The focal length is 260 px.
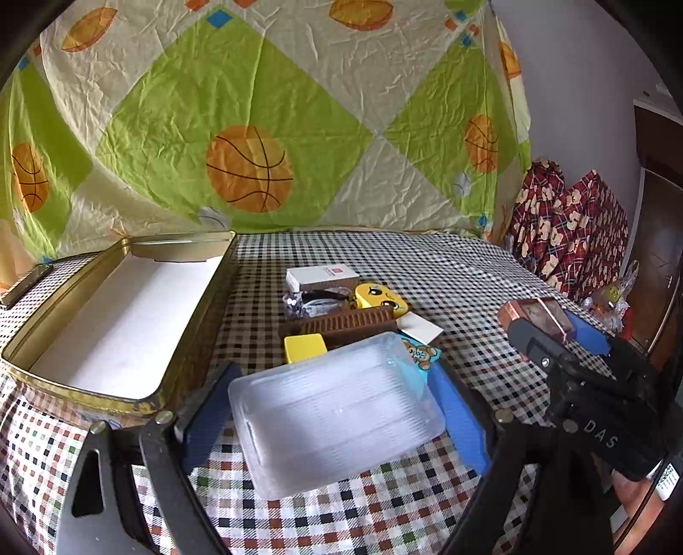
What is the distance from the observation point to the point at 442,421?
0.09 metres

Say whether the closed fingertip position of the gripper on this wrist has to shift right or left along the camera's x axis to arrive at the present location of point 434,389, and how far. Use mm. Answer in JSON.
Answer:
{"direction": "right", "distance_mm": 43}

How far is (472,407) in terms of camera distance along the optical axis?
7.4cm

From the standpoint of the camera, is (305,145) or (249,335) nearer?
(249,335)

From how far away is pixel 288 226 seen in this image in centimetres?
48.2

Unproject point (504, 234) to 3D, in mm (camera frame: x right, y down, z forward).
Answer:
(542, -182, 687)

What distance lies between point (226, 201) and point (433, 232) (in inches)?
18.03

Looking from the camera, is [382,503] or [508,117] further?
[508,117]

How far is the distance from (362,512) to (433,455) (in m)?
0.06

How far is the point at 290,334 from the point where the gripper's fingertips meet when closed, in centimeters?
9.0

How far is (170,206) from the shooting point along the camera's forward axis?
389mm

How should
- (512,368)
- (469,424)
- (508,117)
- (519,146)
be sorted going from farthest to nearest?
(519,146) > (508,117) > (512,368) > (469,424)

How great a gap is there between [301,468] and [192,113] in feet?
1.56

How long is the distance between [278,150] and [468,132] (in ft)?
1.47

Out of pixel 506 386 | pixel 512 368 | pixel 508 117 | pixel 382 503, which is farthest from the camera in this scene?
pixel 508 117

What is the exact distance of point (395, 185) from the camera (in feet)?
1.62

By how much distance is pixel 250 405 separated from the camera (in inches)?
3.48

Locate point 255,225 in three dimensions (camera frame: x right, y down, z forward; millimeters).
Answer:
(-146, -124, 463)

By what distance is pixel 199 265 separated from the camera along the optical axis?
0.33 m

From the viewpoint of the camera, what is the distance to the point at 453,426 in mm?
81

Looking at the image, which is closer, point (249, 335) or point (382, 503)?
point (382, 503)

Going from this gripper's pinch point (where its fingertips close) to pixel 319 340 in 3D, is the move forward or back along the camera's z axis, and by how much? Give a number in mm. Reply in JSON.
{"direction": "forward", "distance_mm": 66}

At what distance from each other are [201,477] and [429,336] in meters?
0.19

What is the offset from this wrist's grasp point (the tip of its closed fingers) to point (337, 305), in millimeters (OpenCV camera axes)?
(3, -22, 104)

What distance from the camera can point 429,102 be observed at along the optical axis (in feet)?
1.38

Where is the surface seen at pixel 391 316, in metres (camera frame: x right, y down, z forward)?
(0.047, 0.021, 0.211)

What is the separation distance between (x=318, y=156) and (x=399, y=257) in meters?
0.23
